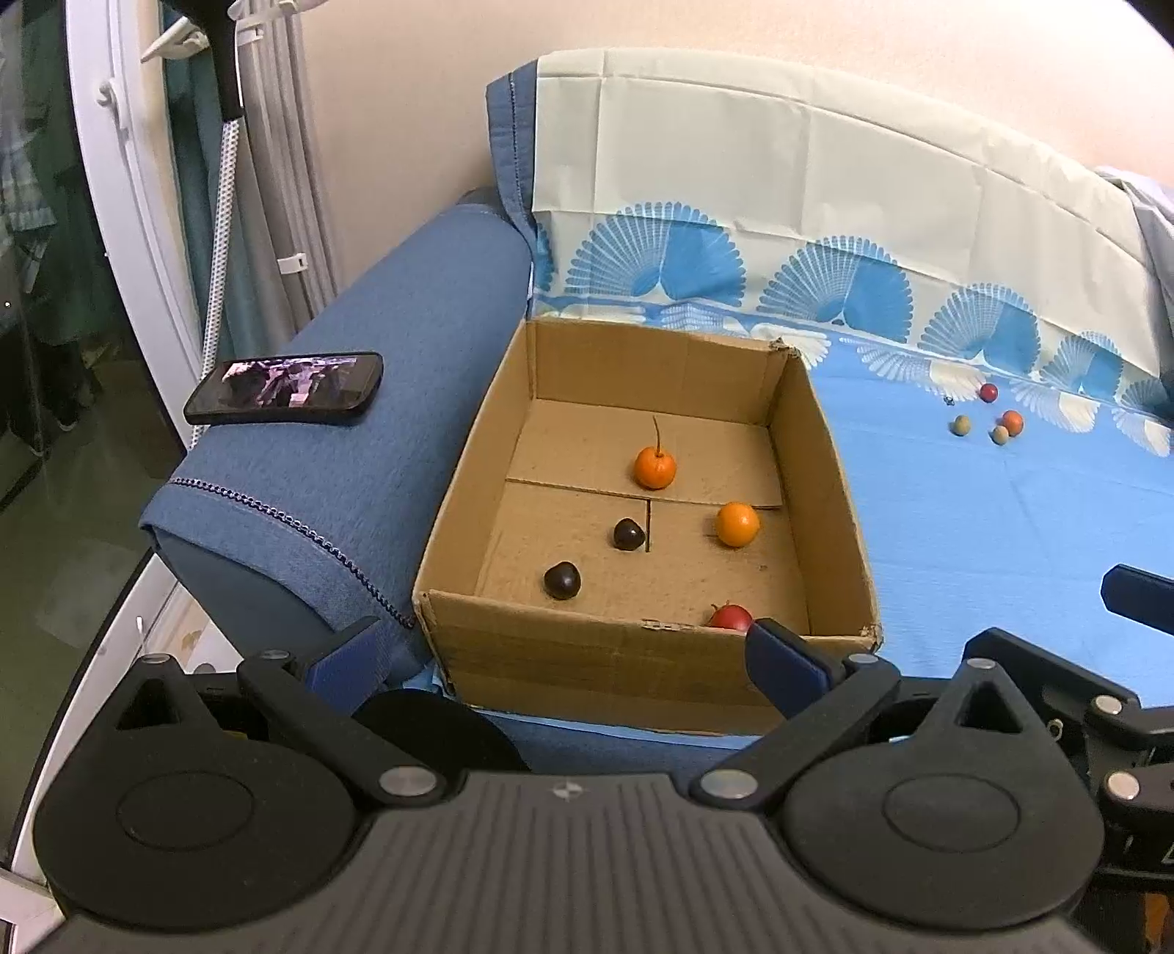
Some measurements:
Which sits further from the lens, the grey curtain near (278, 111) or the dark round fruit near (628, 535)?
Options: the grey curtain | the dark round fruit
the grey curtain
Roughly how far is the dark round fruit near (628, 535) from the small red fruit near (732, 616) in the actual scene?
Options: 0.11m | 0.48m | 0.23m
0.11m
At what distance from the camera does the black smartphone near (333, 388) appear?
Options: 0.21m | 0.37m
0.37m
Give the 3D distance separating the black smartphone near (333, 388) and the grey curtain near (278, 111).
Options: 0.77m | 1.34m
0.77m
